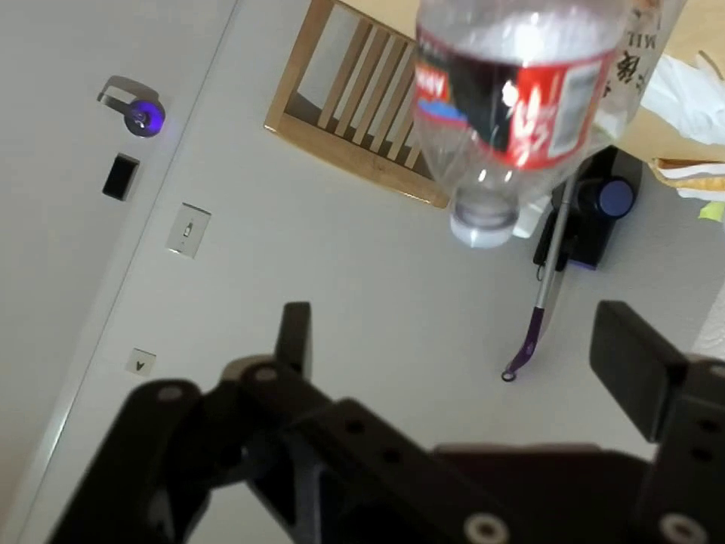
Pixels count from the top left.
<question>Depth comparison between the surface at (45, 230) and the surface at (671, 156): which is farther?</question>
<answer>the surface at (45, 230)</answer>
<question>Could you estimate how far the surface at (47, 84) is from the camera?</question>
<answer>4.4 ft</answer>
<question>Which has the larger depth value, the surface at (238, 324) or the surface at (665, 254)?</question>
<answer>the surface at (238, 324)</answer>
<question>How far from the surface at (47, 84) is the surface at (45, 230)?</question>
<answer>1.2 ft</answer>
<question>what depth is the surface at (16, 292) at</question>
<answer>4.5 ft</answer>
<question>Need depth of the surface at (458, 418) from the camera.</question>
<answer>4.9 ft</answer>
<question>What is the distance between the surface at (665, 254) and the surface at (16, 292), measured point to point?</question>
<answer>4.9 ft</answer>
